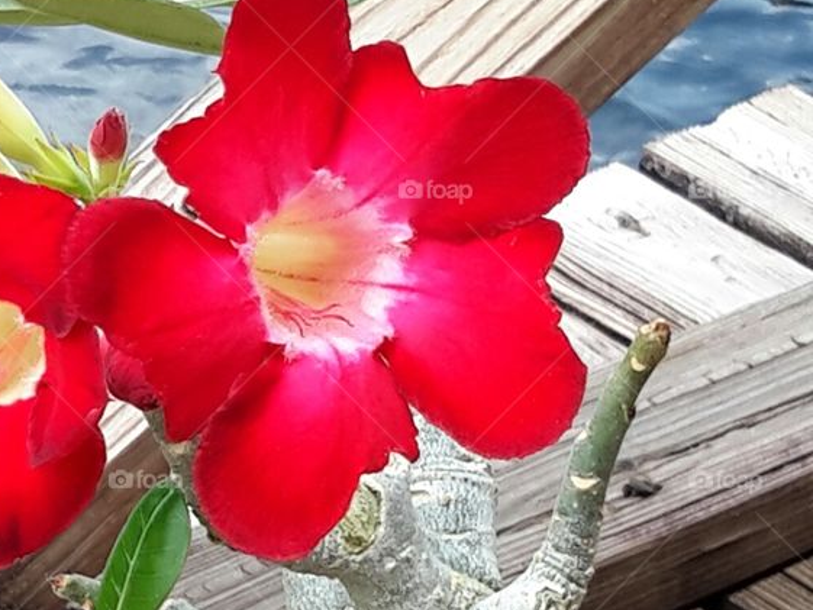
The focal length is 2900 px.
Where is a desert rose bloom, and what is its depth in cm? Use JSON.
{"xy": [338, 267], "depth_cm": 39.2}
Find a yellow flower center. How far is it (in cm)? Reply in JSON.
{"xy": [326, 268], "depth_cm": 39.1}
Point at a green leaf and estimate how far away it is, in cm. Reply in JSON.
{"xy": [89, 7], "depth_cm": 43.8}
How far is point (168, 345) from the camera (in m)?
0.37
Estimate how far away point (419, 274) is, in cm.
38.7
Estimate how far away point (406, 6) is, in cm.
66.1
